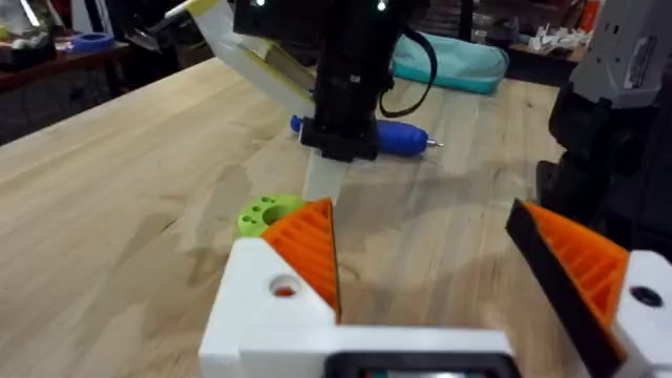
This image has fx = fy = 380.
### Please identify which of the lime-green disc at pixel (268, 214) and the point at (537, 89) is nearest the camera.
the lime-green disc at pixel (268, 214)

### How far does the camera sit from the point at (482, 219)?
45.3 cm

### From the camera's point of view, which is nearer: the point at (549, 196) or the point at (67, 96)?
the point at (549, 196)

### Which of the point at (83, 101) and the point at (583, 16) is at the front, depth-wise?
the point at (583, 16)

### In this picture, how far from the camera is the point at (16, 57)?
123.7 cm

